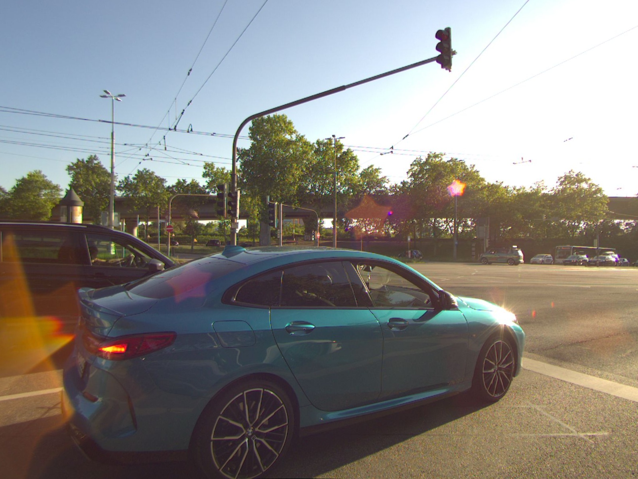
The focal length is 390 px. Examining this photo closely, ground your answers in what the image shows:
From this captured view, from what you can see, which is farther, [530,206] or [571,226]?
[571,226]

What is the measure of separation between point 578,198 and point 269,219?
82443 mm

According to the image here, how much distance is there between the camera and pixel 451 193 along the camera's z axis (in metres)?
72.1

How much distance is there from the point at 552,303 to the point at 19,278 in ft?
38.0

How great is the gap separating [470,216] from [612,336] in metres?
64.5

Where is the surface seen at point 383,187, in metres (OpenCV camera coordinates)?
(12.50, -9.72, 77.33)

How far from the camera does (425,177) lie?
70459 millimetres

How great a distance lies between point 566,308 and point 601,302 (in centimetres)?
175

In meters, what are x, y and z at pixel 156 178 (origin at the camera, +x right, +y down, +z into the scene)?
(-31.94, -11.56, 75.68)

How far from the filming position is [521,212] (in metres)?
72.4

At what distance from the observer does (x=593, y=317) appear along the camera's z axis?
875 cm

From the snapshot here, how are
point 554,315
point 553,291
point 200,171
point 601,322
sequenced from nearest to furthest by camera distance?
1. point 601,322
2. point 554,315
3. point 553,291
4. point 200,171

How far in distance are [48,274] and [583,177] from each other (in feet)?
312

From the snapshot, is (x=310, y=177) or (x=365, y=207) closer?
(x=310, y=177)

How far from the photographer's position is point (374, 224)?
74.9m

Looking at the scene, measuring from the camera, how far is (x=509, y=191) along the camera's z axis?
77.1m

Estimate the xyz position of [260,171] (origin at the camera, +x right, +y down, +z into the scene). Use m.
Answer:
(-7.19, -7.99, 48.02)

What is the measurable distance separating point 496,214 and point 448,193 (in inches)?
329

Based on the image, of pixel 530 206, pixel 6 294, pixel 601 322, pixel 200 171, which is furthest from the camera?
pixel 530 206

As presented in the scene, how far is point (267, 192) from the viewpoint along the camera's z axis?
47.8 metres

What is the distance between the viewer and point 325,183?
56.9 meters

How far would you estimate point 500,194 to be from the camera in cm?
7004
